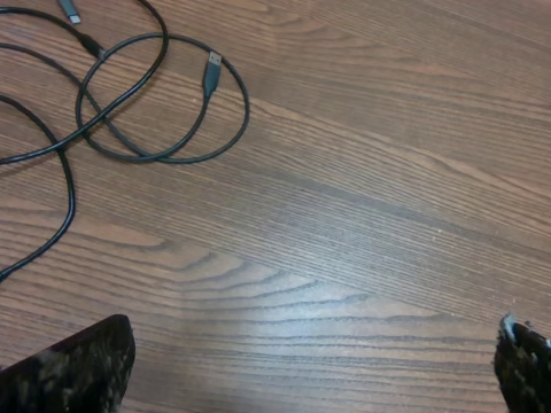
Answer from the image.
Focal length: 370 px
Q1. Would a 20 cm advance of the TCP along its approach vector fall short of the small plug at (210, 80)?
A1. Yes

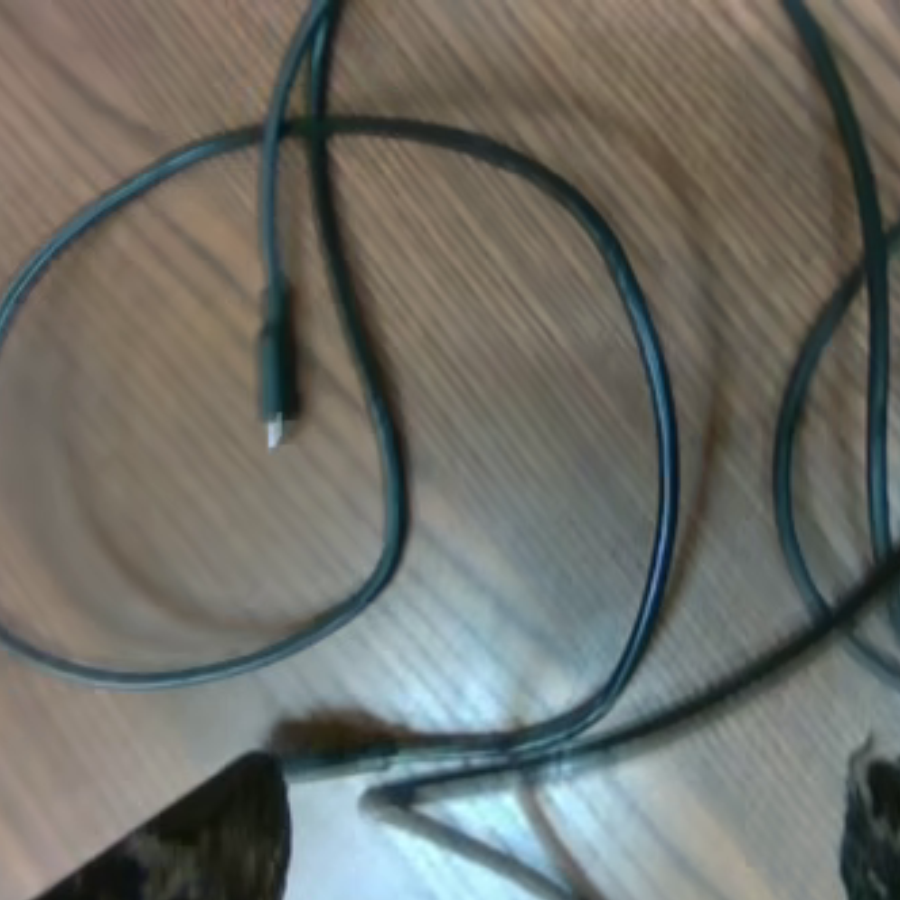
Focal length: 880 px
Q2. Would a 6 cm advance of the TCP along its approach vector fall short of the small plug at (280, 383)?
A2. Yes

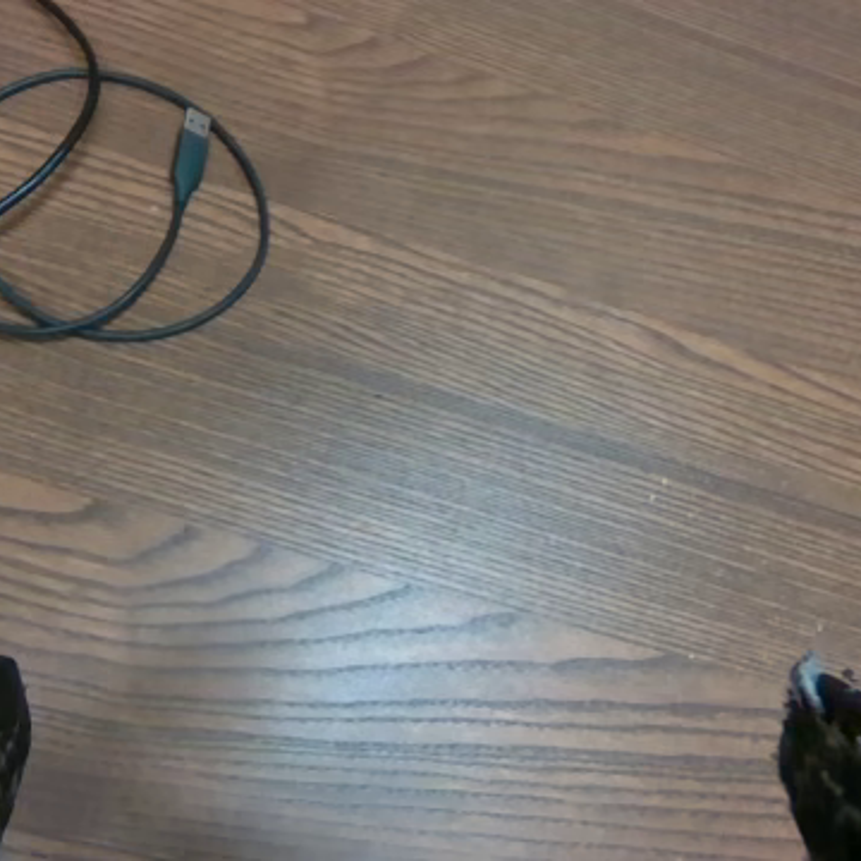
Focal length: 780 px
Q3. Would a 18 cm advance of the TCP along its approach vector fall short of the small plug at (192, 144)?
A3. Yes

